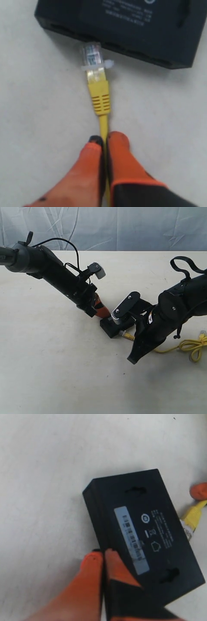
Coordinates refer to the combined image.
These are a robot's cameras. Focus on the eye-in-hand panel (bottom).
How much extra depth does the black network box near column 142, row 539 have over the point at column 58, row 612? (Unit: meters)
0.056 meters
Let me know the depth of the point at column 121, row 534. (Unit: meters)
0.114 meters
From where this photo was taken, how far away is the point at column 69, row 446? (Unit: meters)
0.146 meters
